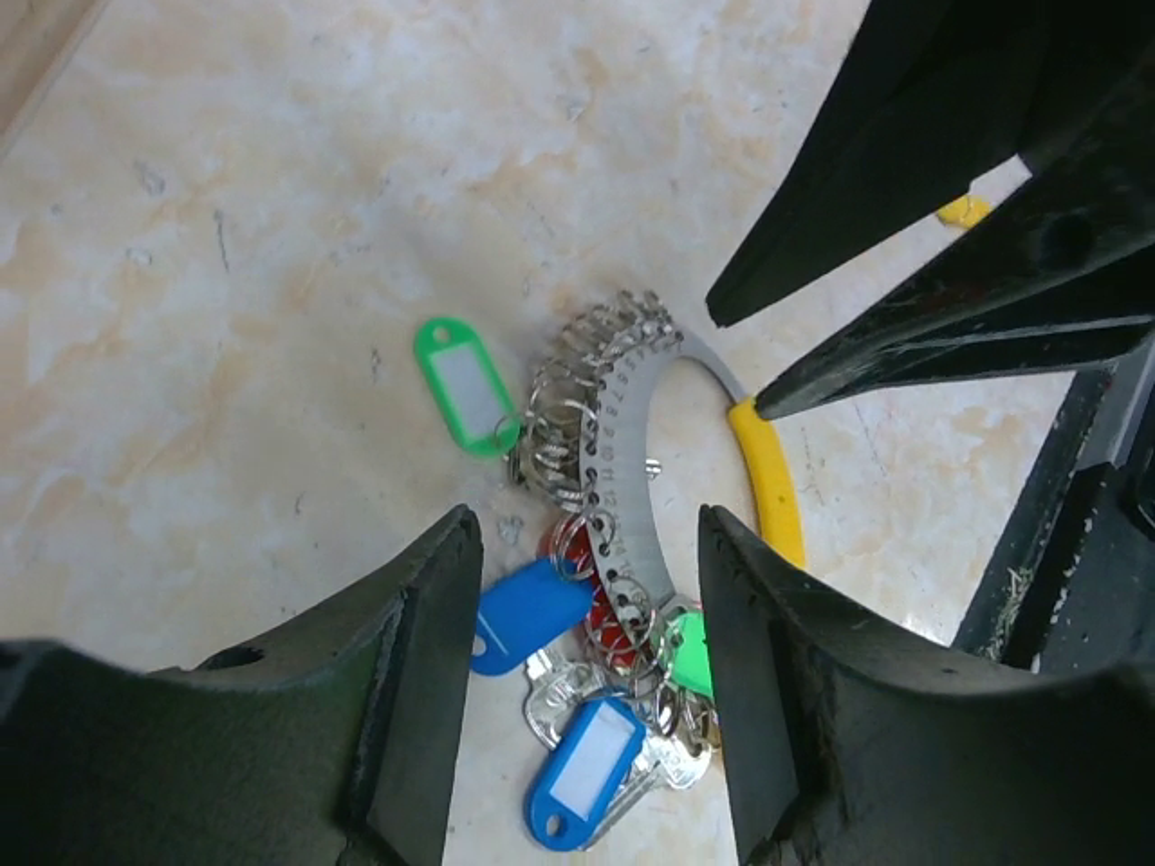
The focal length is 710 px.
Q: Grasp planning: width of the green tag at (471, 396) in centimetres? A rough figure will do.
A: roughly 2 centimeters
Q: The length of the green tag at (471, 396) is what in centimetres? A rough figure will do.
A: roughly 5 centimeters
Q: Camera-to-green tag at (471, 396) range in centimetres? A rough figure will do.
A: roughly 22 centimeters
